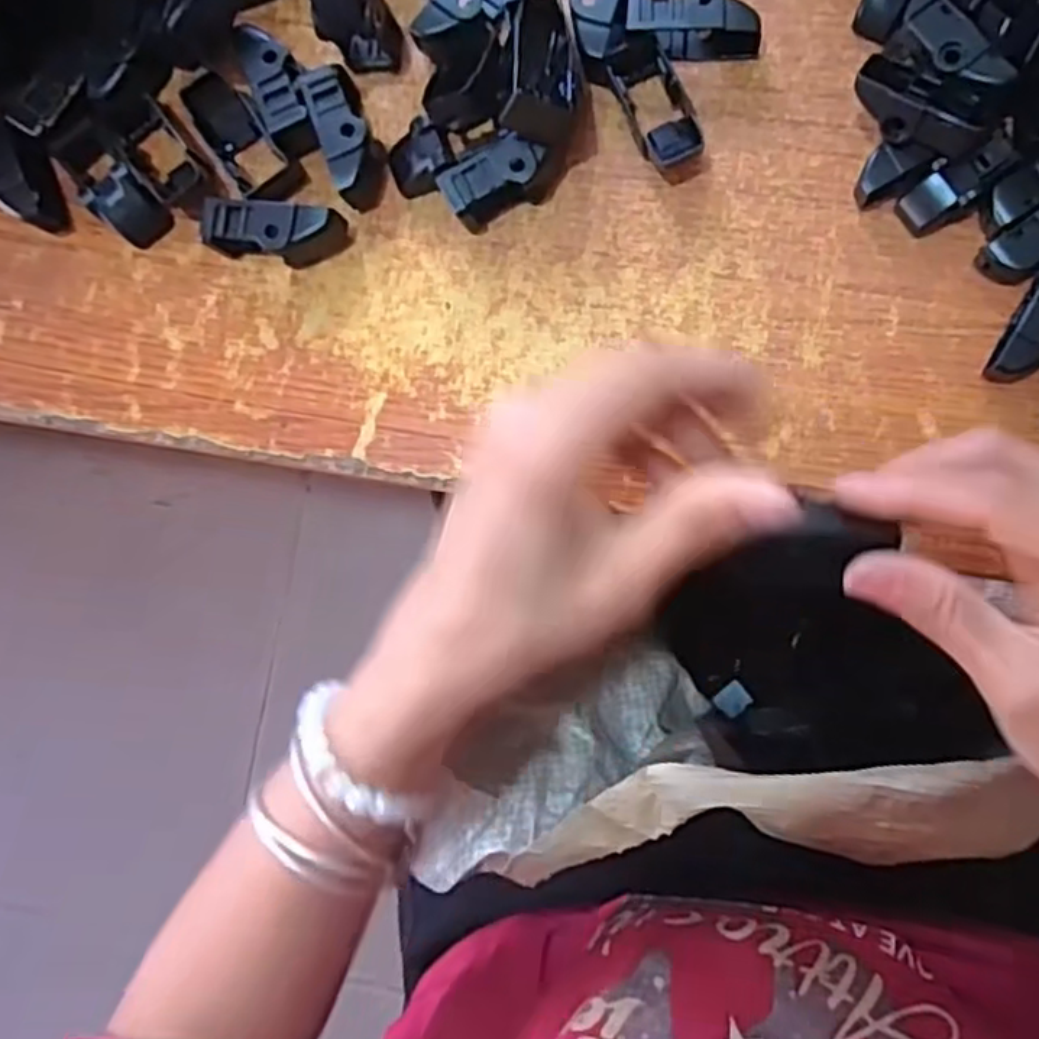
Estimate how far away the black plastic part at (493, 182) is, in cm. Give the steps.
Endpoints: (447, 203), (544, 147)
Actual span ≈ 4.2 cm
Apparent span = √((544 - 447)² + (203 - 147)²) = 112 px
Focal length ≈ 890 px
Depth = focal length · actual span / apparent span = 890 · 4.2 / 112 = 33.4 cm
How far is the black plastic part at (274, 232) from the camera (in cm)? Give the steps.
Endpoints: (199, 220), (350, 242)
Actual span ≈ 5.8 cm
Apparent span = √((350 - 199)² + (242 - 220)²) = 153 px
Depth = focal length · actual span / apparent span = 890 · 5.8 / 153 = 33.7 cm
